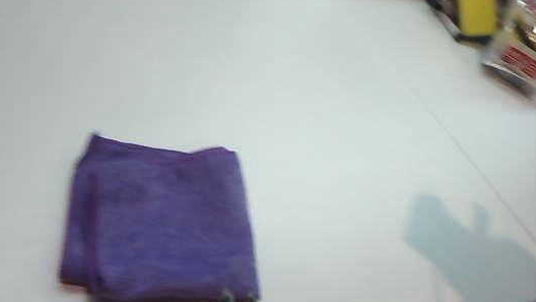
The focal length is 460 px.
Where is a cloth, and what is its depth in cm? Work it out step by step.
Pixel: (157, 225)
Edge pixels: (69, 214), (250, 232)
Size in pixels = √((250 - 69)² + (232 - 214)²) = 182 px
Actual size ≈ 15.4 cm
Distance = focal length × actual size / size in pixels = 460 × 15.4 / 182 = 38.9 cm
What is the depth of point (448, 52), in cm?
85.1
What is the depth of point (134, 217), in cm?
39.9
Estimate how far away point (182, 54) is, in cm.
58.5
